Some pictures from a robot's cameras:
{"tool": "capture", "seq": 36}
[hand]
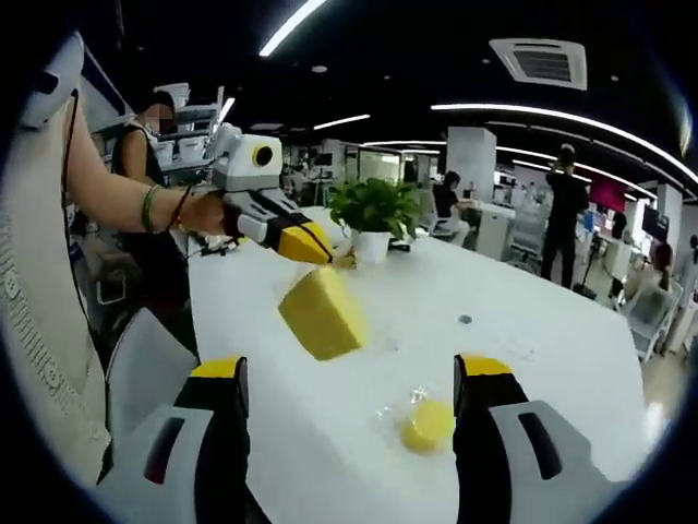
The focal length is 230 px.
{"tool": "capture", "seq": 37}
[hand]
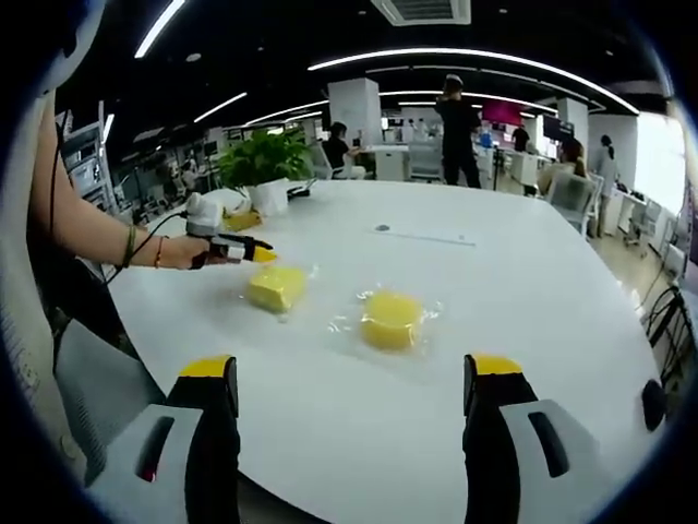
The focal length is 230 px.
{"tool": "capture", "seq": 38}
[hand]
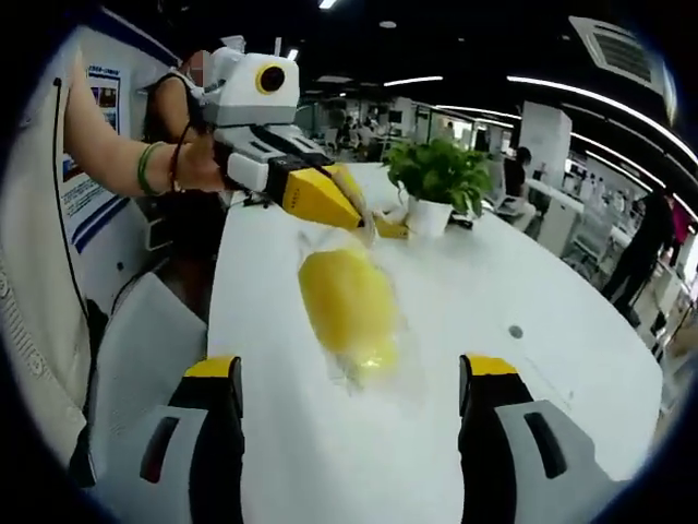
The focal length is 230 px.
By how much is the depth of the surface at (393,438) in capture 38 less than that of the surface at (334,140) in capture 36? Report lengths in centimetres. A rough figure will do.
559
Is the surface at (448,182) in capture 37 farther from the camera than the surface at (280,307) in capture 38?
Yes
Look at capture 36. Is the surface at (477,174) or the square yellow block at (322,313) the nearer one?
square yellow block at (322,313)
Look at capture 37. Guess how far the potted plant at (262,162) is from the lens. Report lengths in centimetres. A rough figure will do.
64
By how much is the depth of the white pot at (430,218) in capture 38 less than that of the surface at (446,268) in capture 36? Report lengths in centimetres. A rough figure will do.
19
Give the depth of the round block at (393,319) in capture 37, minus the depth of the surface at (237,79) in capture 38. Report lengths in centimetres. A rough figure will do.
17
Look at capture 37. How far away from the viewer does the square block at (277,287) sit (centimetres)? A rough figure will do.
36
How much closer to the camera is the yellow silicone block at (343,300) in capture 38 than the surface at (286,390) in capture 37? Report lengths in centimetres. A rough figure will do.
10
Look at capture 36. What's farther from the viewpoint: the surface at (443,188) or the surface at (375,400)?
surface at (443,188)
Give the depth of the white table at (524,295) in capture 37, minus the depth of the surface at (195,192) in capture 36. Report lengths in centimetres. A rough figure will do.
9
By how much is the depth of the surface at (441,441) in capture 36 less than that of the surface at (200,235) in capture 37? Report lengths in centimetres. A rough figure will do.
12
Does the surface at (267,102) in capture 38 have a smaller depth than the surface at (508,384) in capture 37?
No
